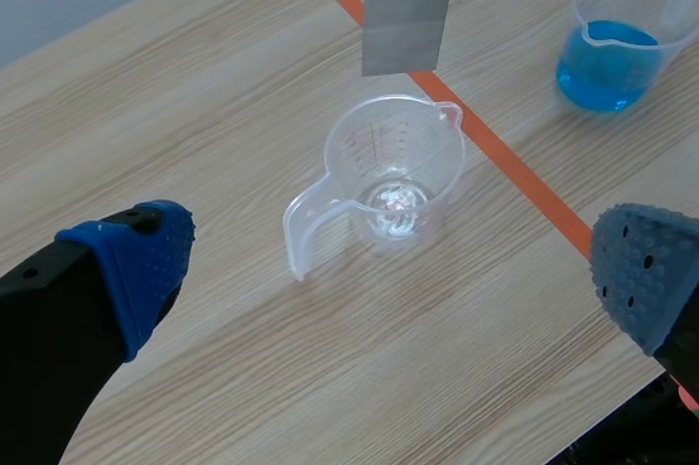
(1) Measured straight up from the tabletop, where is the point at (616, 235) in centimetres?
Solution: 26.9
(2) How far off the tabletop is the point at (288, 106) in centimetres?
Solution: 0.0
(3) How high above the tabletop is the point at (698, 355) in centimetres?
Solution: 27.6
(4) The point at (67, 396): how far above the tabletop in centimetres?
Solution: 29.1
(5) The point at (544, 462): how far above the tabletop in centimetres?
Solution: 0.0
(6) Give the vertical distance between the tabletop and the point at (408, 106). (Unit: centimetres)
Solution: 8.5
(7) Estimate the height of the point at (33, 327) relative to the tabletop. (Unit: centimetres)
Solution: 30.3
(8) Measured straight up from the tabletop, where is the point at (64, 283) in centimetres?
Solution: 30.0
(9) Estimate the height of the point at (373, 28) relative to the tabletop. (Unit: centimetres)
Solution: 16.5
